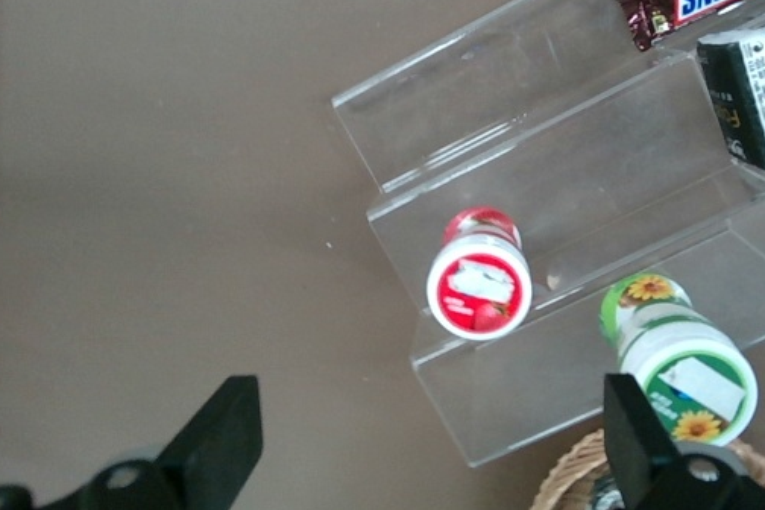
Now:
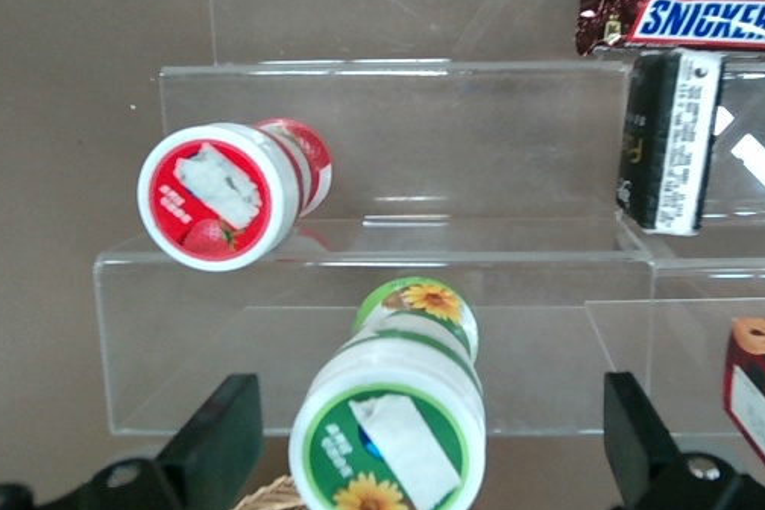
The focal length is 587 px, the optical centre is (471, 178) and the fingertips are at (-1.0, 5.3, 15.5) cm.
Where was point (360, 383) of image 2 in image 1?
[659, 361]
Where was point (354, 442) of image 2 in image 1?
[671, 397]
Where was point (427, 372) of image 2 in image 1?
[692, 337]
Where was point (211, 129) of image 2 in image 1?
[457, 249]
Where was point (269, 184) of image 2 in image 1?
[512, 265]
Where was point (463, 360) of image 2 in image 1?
[699, 318]
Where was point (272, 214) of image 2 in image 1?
[523, 284]
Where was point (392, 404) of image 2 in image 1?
[684, 365]
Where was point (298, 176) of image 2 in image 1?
[517, 249]
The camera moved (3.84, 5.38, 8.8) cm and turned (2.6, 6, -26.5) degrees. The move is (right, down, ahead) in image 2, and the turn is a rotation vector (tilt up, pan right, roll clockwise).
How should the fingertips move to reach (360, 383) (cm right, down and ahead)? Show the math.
Match in image 1: (659, 361)
Lens distortion: small
Without the rotation = (659, 361) rotated by (-2.6, -6, 26.5) degrees = (492, 437)
Disparity in x = 492 - 360 = 132 px
Pixels from centre = 492 - 471 = 21 px
Depth = (focal length · move right - pixels from centre · move ahead) / disparity = (587 · 3.84 - 21 · 8.8) / 132 = (2254.08 - 184.8) / 132 = 2069.28 / 132 = 15.7 cm
Right of the camera = (x - centre x) · depth / focal length = (360 - 471) · 15.7 / 587 = -3.0 cm
Down from the camera = (y - centre y) · depth / focal length = (383 - 178) · 15.7 / 587 = 5.5 cm
From the fingertips = (right, down, depth) - fingertips = (-3.0, 5.5, 15.7) - (-1.0, 5.3, 15.5) = (-2.0, 0.2, 0.2) cm
Is that point where the fingertips would close? maybe
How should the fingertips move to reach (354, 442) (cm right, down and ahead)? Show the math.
Match in image 1: (671, 397)
Lens distortion: small
Without the rotation = (671, 397) rotated by (-2.6, -6, 26.5) degrees = (487, 475)
Disparity in x = 487 - 354 = 133 px
Pixels from centre = 487 - 471 = 16 px
Depth = (focal length · move right - pixels from centre · move ahead) / disparity = (587 · 3.84 - 16 · 8.8) / 133 = (2254.08 - 140.8) / 133 = 2113.28 / 133 = 15.9 cm
Right of the camera = (x - centre x) · depth / focal length = (354 - 471) · 15.9 / 587 = -3.2 cm
Down from the camera = (y - centre y) · depth / focal length = (442 - 178) · 15.9 / 587 = 7.2 cm
From the fingertips = (right, down, depth) - fingertips = (-3.2, 7.2, 15.9) - (-1.0, 5.3, 15.5) = (-2.2, 1.9, 0.4) cm
Is that point where the fingertips would close? no
